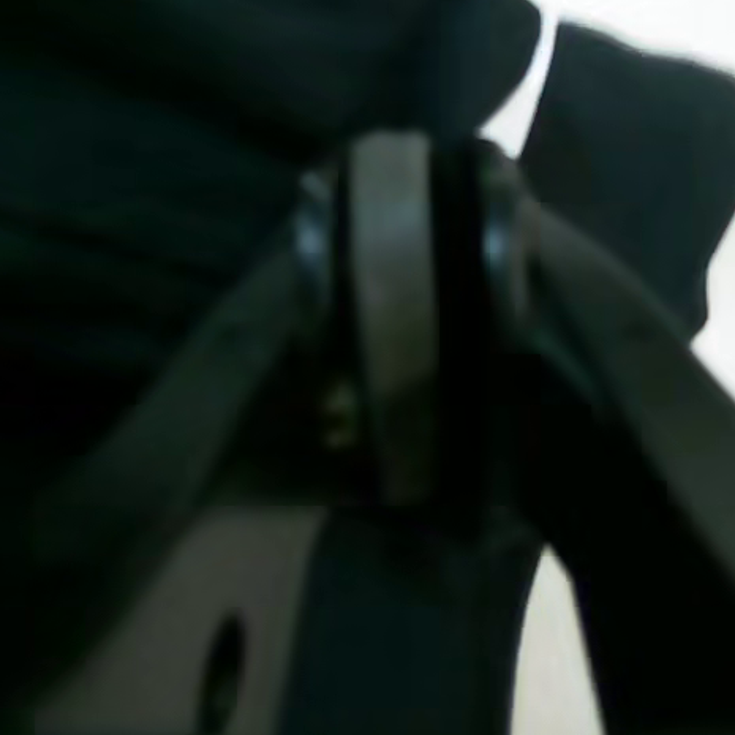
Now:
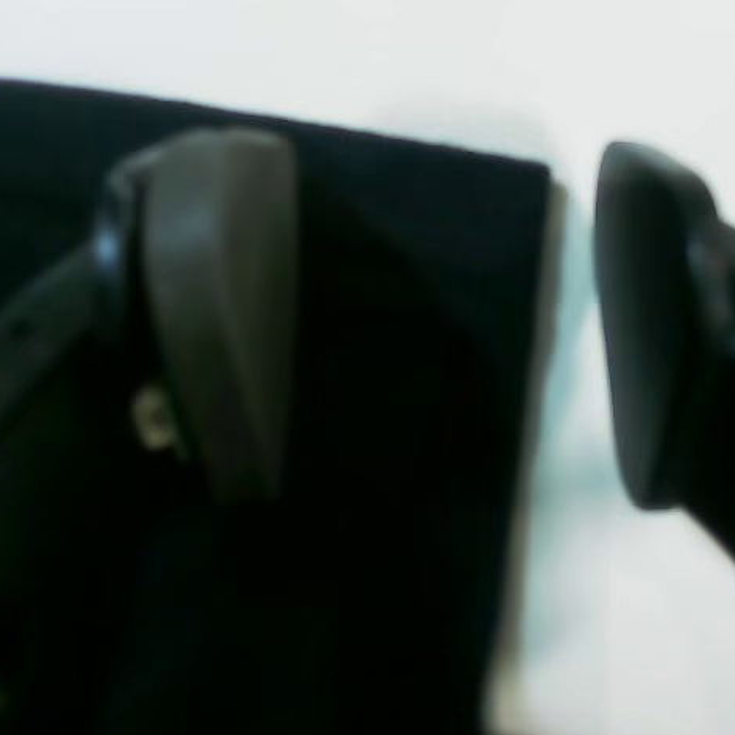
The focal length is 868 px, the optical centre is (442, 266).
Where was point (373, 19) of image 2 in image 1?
out of view
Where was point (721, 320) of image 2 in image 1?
on the gripper
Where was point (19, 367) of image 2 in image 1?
on the gripper
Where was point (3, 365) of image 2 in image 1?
on the gripper
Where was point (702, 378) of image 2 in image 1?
on the gripper
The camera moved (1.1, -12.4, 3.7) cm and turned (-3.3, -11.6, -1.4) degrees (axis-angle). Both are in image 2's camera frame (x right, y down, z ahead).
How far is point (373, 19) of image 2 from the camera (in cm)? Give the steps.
Match in image 1: out of view, so can't triangulate
Depth by eye ~ 11.7 cm
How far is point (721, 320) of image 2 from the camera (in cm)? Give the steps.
Match in image 1: it moves with the camera, so can't triangulate
Depth by eye ~ 8.1 cm
